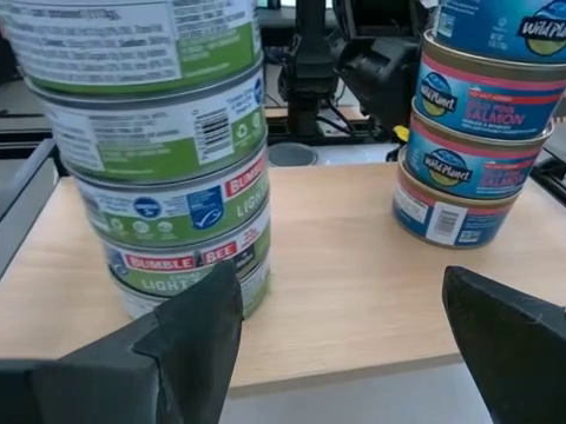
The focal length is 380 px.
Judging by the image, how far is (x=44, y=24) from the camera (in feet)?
0.353

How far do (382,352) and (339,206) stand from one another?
0.127 metres

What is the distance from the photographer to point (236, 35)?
124mm

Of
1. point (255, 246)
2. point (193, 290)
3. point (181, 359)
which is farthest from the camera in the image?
point (255, 246)

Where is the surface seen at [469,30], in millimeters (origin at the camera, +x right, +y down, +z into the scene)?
(93, -91, 181)

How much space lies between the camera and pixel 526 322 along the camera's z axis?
67mm

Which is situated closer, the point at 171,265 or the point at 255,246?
the point at 171,265

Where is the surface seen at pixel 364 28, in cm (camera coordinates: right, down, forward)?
(8.3, -18.6, 37.8)

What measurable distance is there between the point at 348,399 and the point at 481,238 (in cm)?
18.0

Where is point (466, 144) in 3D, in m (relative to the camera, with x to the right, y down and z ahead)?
(0.104, -0.038, 0.206)

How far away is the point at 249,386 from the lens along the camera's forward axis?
0.589ft

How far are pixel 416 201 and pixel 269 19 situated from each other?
74.7 centimetres

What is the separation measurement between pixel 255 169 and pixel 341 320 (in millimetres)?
100

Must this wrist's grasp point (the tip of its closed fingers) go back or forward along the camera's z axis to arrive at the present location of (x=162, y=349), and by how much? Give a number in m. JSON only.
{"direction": "back", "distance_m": 0.046}

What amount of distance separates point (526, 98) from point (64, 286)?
27.3 cm

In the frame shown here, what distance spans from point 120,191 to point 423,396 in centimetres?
30.6

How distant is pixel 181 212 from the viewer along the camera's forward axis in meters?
0.147

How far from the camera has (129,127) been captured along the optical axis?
4.87 inches

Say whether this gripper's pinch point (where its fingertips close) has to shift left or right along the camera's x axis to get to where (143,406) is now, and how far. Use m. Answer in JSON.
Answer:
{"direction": "left", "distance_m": 0.039}

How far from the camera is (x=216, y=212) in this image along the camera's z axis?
0.154 m

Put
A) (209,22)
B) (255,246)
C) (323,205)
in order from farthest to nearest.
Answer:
(323,205) > (255,246) > (209,22)

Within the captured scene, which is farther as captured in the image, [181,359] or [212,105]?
[212,105]

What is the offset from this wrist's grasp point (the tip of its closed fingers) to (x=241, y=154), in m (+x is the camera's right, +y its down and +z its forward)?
(-0.035, -0.041, 0.040)

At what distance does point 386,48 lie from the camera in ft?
1.157

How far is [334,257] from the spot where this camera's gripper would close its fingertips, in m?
0.141

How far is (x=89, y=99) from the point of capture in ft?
0.390

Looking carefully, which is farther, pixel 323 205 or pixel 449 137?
pixel 323 205
